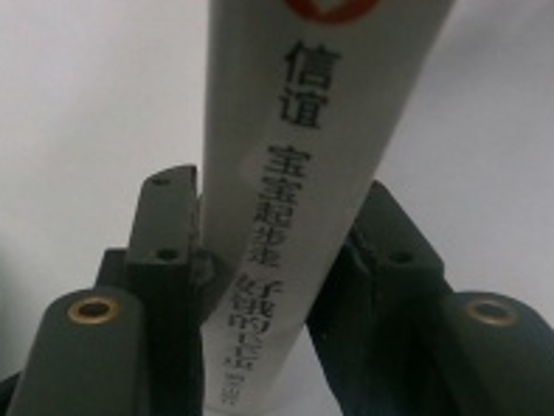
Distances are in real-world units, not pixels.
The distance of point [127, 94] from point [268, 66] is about fourteen centimetres.
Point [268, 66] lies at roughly six centimetres from the camera.
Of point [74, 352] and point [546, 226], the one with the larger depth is point [546, 226].
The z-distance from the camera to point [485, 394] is six centimetres.
